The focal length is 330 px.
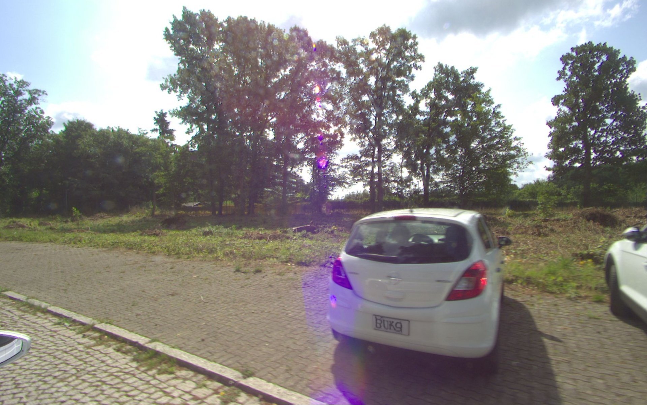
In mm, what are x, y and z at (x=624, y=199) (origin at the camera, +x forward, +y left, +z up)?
(47964, -43602, 1197)

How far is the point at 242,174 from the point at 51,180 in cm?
4514

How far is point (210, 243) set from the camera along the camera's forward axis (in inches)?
497

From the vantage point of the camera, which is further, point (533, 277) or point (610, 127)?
point (610, 127)

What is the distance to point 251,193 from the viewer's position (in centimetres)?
4399

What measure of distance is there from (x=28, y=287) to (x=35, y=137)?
7177 centimetres

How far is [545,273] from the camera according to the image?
6.15 metres

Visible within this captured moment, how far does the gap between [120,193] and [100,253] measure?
5704 cm

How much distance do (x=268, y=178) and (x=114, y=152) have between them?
1221 inches

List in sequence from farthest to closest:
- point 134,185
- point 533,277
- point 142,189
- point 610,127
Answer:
point 142,189 → point 134,185 → point 610,127 → point 533,277

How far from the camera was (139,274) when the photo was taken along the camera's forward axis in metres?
7.89

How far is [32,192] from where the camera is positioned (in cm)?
7049

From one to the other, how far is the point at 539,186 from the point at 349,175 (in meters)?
30.3

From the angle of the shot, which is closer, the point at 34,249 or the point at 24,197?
the point at 34,249

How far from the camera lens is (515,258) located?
7.59 m

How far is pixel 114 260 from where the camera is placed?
10.0m

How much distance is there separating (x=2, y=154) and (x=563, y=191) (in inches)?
3573

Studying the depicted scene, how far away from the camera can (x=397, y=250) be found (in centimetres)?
351

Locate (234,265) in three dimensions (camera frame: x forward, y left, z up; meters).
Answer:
(8.83, 2.39, -1.45)

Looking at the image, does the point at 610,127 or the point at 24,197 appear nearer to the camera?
the point at 610,127

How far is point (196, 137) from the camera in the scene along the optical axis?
54507 mm

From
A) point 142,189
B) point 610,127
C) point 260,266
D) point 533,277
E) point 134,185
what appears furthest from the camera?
point 142,189

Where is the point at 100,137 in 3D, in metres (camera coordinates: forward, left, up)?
(59.19, 39.96, 12.20)
